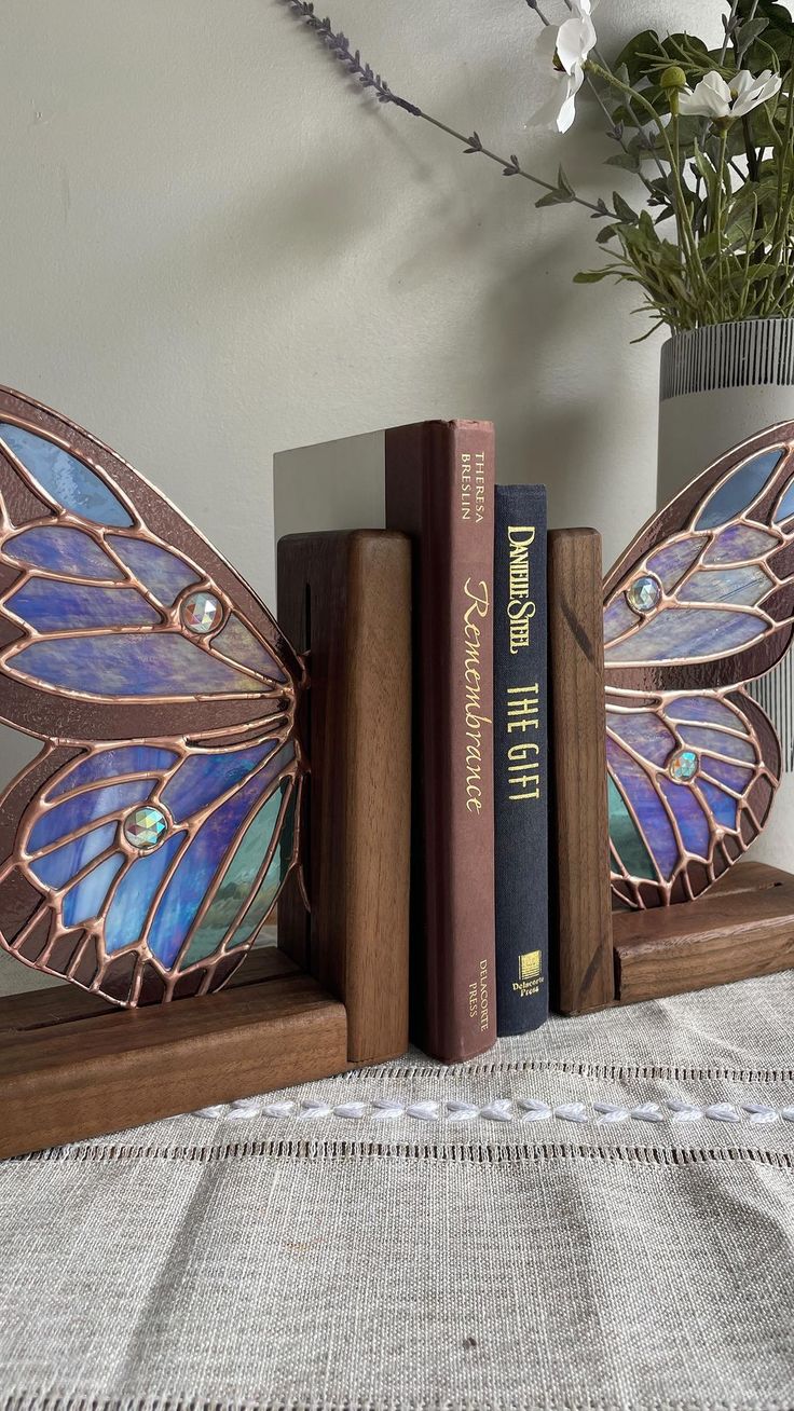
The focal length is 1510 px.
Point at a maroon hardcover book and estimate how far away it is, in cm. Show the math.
Position in the image: (453, 727)
Edges: (448, 422), (453, 1059)
Size in pixels = √((453 − 448)² + (1059 − 422)²) = 637 px
Actual size ≈ 21.6 cm
Distance = focal length × actual size / size in pixels = 1510 × 21.6 / 637 = 51.2 cm
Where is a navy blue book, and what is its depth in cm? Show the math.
Position in the image: (519, 752)
Edges: (519, 485), (519, 1031)
Size in pixels = 1031 − 485 = 546 px
Actual size ≈ 19.1 cm
Distance = focal length × actual size / size in pixels = 1510 × 19.1 / 546 = 52.8 cm
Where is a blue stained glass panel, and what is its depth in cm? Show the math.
Position in the image: (129, 667)
Edges: (12, 660), (260, 683)
Size in pixels = √((260 − 12)² + (683 − 660)²) = 249 px
Actual size ≈ 8.1 cm
Distance = focal length × actual size / size in pixels = 1510 × 8.1 / 249 = 49.1 cm
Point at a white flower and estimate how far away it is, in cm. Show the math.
Position in the image: (564, 67)
Edges: (551, 126), (579, 0)
Size in pixels = √((579 − 551)² + (126 − 0)²) = 129 px
Actual size ≈ 5.1 cm
Distance = focal length × actual size / size in pixels = 1510 × 5.1 / 129 = 59.7 cm
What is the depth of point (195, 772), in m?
0.506
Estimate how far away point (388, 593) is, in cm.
50.2
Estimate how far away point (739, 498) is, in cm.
57.7
